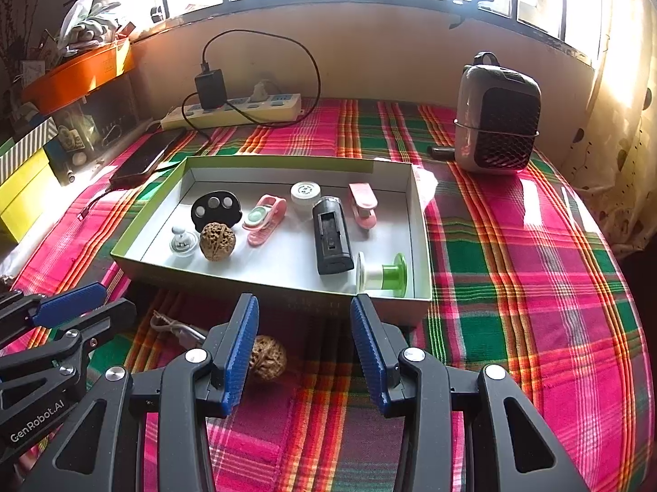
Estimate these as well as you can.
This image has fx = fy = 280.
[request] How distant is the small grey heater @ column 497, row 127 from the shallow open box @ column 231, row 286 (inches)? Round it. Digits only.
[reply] 12
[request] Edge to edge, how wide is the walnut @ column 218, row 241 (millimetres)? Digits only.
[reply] 28
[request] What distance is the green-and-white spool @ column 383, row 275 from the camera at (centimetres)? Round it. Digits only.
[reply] 17
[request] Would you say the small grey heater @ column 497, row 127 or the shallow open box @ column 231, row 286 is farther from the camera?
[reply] small grey heater
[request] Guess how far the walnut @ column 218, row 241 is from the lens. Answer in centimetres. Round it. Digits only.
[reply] 21
